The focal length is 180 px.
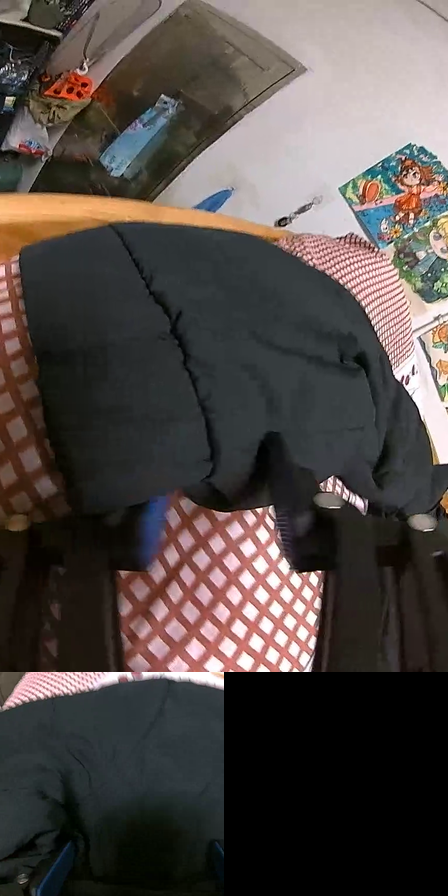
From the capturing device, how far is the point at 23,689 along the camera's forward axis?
0.723ft

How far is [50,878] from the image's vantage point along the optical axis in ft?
0.26

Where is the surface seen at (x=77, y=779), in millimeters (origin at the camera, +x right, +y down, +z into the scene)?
(-26, -3, 133)

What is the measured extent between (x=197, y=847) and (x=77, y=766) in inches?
4.04

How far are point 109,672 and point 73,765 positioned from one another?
6.30 inches

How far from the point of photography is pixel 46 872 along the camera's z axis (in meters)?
0.08

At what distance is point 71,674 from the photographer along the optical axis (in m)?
0.22

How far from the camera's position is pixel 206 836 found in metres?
0.10

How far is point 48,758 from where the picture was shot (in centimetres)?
13.9

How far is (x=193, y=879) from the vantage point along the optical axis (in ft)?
0.30

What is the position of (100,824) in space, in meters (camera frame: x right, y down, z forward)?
(-0.008, 0.027, 0.118)

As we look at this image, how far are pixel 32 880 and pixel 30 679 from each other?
0.27 meters

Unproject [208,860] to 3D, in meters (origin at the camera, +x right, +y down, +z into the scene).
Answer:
(0.059, 0.048, 0.094)

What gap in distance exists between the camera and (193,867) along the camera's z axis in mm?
95

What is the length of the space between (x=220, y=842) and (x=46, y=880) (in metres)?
0.10

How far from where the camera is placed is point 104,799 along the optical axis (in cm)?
12.5
